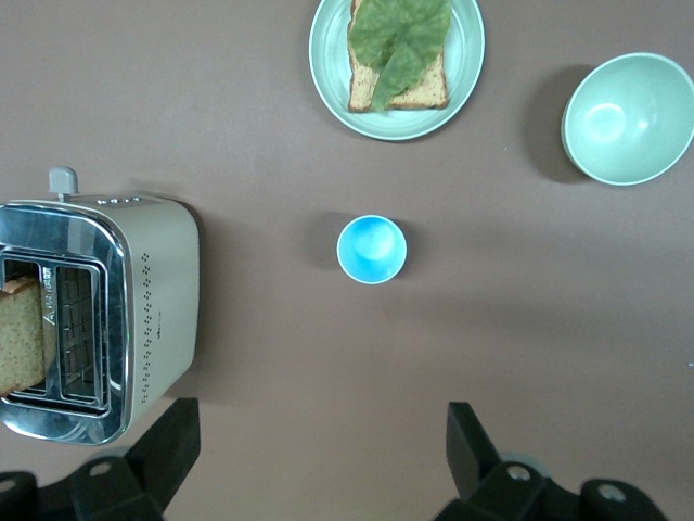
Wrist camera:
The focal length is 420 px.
Operator: Along the approach direction, how far is the blue cup at (372, 249) past the fingertips? (in mm) No need to be exact. Return JSON.
Robot: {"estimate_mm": 389}
Operator: What is the current distance between the fingertips and the toaster at (140, 315)? (in mm) No need to be exact. Return JSON.
Robot: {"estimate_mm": 330}
Operator: how far left-right is the blue cup at (372, 249) relative to the hand
(in mm) No need to be exact. Return JSON. Positive means right.
Robot: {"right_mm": 38}
Operator: The blue cup at (372, 249): how far above or below the gripper axis, as the wrist camera sees it? (in mm) No need to be exact. Return JSON. Count up as positive.
Robot: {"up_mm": 49}
